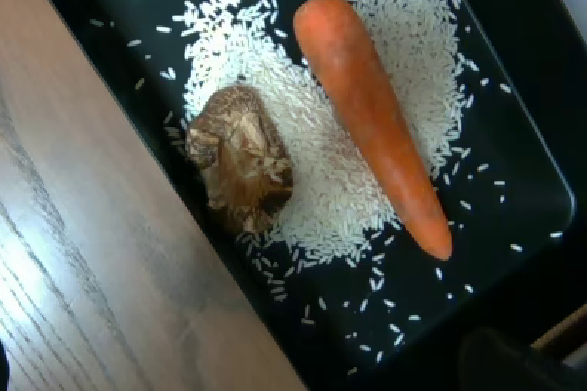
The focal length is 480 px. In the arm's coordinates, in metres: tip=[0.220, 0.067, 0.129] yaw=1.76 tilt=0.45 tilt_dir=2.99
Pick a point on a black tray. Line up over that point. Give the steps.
Black tray: at (572, 168)
Going straight down, the gripper lands at: (187, 245)
Gap right in the picture ≈ 0.200 m
Gap up in the picture ≈ 0.039 m
Picture right, in the arm's axes = (cos(yaw), sin(yaw)) = (cos(1.76), sin(1.76)) = (-0.188, 0.982)
Picture up, in the arm's axes = (-sin(yaw), cos(yaw)) = (-0.982, -0.188)
Move = gap right × picture right + gap up × picture up = 0.200 × (-0.188, 0.982) + 0.039 × (-0.982, -0.188) = (-0.076, 0.189) m
Target = tip + move = (0.220, 0.067) + (-0.076, 0.189) = (0.144, 0.256) m
Distance to move = √((-0.076)² + 0.189²) = 0.204 m
Lined up before the move (within 0.02 m)? 0.204 ≥ 0.02, so no
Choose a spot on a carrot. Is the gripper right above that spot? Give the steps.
Carrot: at (335, 39)
Going straight down, the gripper lands at: (187, 245)
Gap right in the picture ≈ 0.062 m
Gap up in the picture ≈ 0.093 m
Picture right, in the arm's axes = (cos(yaw), sin(yaw)) = (cos(1.76), sin(1.76)) = (-0.188, 0.982)
Picture up, in the arm's axes = (-sin(yaw), cos(yaw)) = (-0.982, -0.188)
Move = gap right × picture right + gap up × picture up = 0.062 × (-0.188, 0.982) + 0.093 × (-0.982, -0.188) = (-0.103, 0.043) m
Target = tip + move = (0.220, 0.067) + (-0.103, 0.043) = (0.117, 0.110) m
Distance to move = √((-0.103)² + 0.043²) = 0.112 m
Lined up (within 0.02 m)? 0.112 ≥ 0.02, so no
